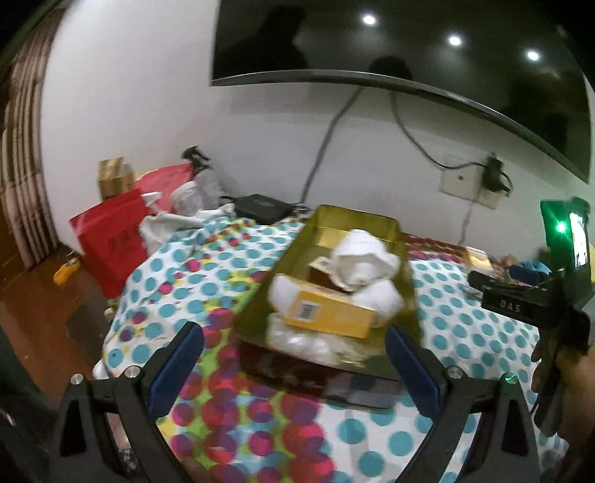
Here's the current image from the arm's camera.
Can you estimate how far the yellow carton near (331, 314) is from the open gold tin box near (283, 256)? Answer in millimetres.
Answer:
107 mm
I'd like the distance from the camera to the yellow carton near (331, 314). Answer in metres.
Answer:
0.180 m
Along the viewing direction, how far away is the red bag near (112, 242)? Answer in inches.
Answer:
11.7 in
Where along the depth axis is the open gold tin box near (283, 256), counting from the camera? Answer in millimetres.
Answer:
266 mm
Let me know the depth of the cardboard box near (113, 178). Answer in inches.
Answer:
13.8 in
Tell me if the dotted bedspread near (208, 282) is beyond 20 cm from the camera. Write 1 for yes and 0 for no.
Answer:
1
